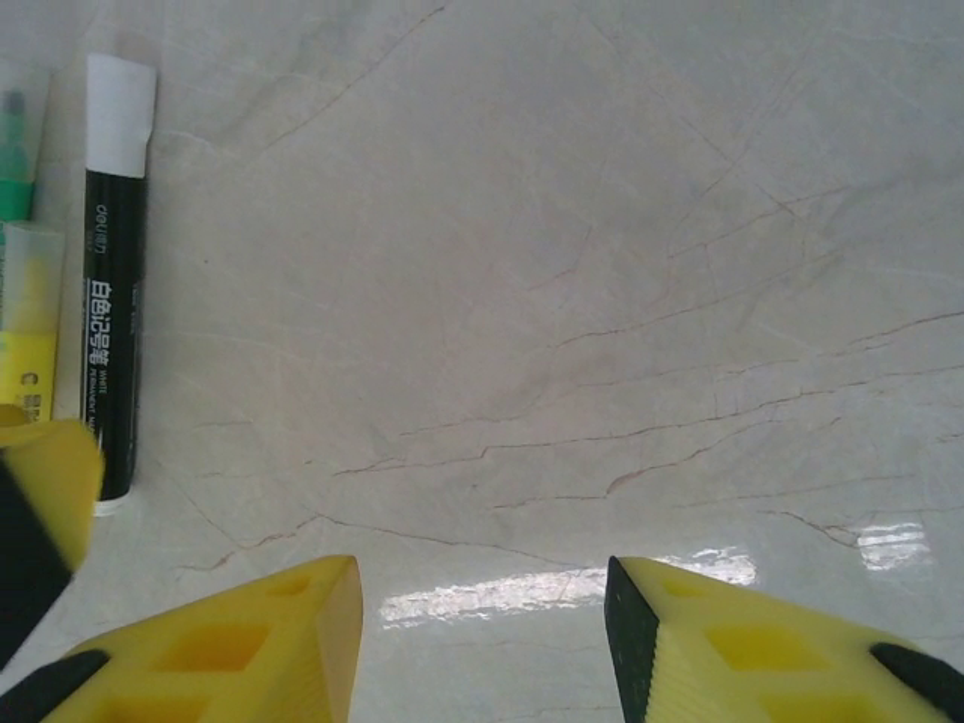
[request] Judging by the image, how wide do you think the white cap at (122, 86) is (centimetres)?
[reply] The real-world width of the white cap at (122, 86) is close to 1.9 cm.
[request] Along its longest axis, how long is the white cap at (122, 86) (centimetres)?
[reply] In real life, the white cap at (122, 86) is about 3.5 cm long.
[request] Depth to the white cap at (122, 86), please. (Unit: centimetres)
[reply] Seen from the camera, the white cap at (122, 86) lies at a depth of 17.5 cm.
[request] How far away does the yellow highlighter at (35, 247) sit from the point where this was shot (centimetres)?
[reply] The yellow highlighter at (35, 247) lies at roughly 18.6 cm from the camera.
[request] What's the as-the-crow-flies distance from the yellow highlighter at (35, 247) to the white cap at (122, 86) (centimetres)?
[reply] The segment joining the yellow highlighter at (35, 247) and the white cap at (122, 86) has a length of 5.9 cm.
